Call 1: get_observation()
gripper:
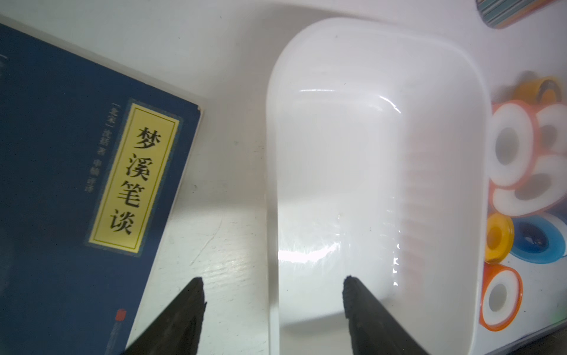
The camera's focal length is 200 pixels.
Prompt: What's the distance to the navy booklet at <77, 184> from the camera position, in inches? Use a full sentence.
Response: The distance between the lens and the navy booklet at <77, 184> is 5.0 inches.

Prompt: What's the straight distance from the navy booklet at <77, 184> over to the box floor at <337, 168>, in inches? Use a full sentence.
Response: The distance from the navy booklet at <77, 184> to the box floor at <337, 168> is 7.5 inches.

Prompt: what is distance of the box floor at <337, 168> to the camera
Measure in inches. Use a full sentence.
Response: The distance from the camera to the box floor at <337, 168> is 7.1 inches.

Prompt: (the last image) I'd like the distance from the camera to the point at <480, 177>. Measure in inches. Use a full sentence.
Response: The z-distance from the camera to the point at <480, 177> is 5.6 inches.

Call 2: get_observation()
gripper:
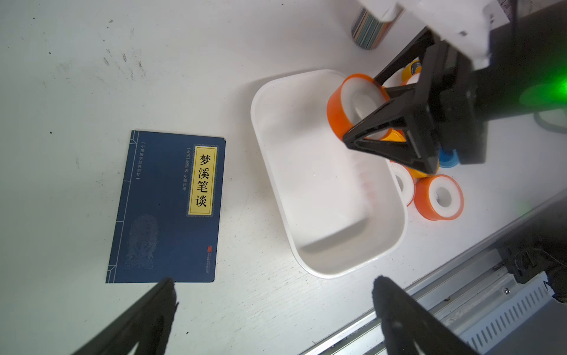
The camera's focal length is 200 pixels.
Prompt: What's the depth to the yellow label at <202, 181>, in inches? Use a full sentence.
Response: The yellow label at <202, 181> lies at roughly 10.9 inches from the camera.

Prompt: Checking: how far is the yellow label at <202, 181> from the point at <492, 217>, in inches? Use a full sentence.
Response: The Euclidean distance from the yellow label at <202, 181> to the point at <492, 217> measures 19.9 inches.

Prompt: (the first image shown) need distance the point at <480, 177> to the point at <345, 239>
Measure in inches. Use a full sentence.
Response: A straight line from the point at <480, 177> to the point at <345, 239> would be 4.3 inches long.

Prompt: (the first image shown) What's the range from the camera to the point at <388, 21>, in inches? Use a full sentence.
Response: The point at <388, 21> has a depth from the camera of 7.4 inches.

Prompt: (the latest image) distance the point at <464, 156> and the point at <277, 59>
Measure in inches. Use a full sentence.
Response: The distance of the point at <464, 156> from the point at <277, 59> is about 11.9 inches.

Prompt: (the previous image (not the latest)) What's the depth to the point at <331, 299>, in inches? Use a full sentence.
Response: Along the camera's viewing axis, the point at <331, 299> is 7.5 inches out.

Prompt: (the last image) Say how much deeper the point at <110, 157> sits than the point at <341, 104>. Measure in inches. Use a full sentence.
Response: The additional distance from the camera to the point at <110, 157>, beyond the point at <341, 104>, is 2.9 inches.

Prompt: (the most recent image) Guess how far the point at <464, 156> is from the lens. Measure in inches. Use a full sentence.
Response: The image puts the point at <464, 156> at a depth of 5.6 inches.

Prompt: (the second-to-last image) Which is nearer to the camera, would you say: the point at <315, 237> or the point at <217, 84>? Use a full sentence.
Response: Between the point at <315, 237> and the point at <217, 84>, the lens is nearest to the point at <217, 84>.

